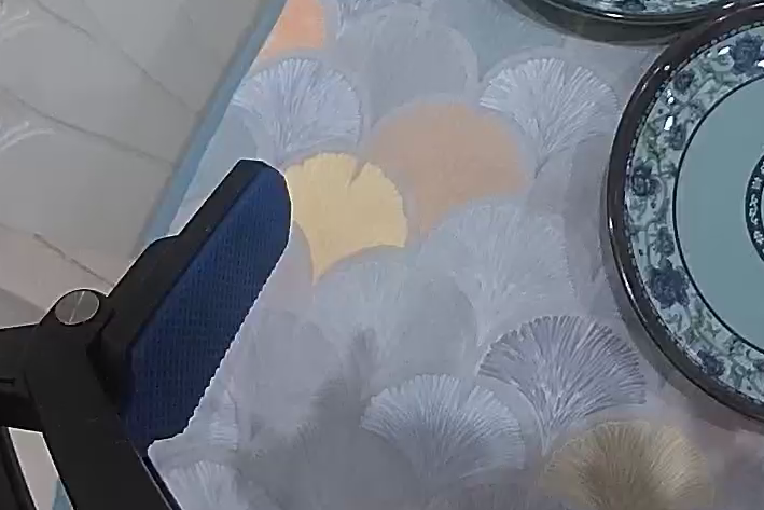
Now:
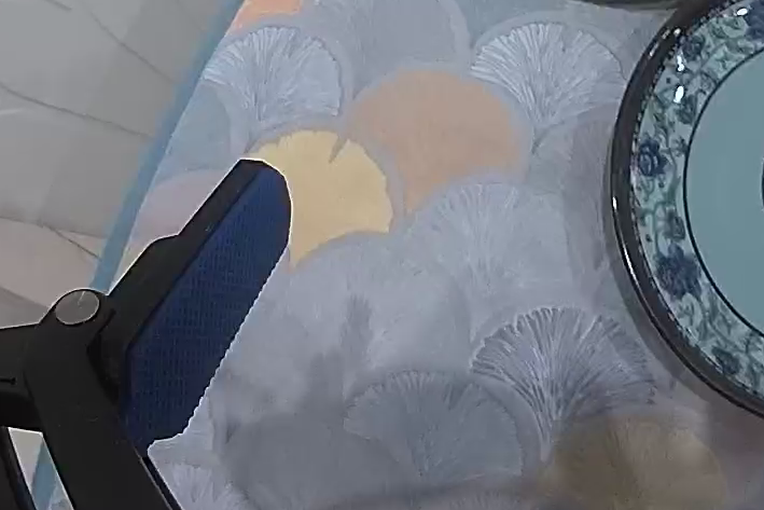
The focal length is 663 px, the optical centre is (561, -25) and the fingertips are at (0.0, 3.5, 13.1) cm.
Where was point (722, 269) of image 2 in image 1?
[708, 281]
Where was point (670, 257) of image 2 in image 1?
[661, 269]
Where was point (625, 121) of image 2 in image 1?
[620, 147]
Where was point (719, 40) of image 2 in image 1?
[707, 74]
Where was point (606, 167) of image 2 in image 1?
[603, 189]
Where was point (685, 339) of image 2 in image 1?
[674, 343]
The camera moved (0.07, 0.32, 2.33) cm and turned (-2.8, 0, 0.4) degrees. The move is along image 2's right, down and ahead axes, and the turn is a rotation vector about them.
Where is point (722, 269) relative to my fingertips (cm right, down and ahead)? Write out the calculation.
In image 1: (708, 281)
Lens distortion: too large to triangulate
Estimated depth ≈ 19.6 cm
Right of the camera ≈ 5.2 cm
Down from the camera ≈ 9.5 cm
Offset = (right, down, depth) - fingertips = (5.2, 9.5, 19.6) - (0.0, 3.5, 13.1) = (5.2, 6.0, 6.5) cm
Would the fingertips close on that exact spot? no
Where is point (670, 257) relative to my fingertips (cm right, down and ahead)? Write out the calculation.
In image 1: (661, 269)
Lens distortion: too large to triangulate
Estimated depth ≈ 19.2 cm
Right of the camera ≈ 3.4 cm
Down from the camera ≈ 8.8 cm
Offset = (right, down, depth) - fingertips = (3.4, 8.8, 19.2) - (0.0, 3.5, 13.1) = (3.4, 5.3, 6.1) cm
Would the fingertips close on that exact spot? no
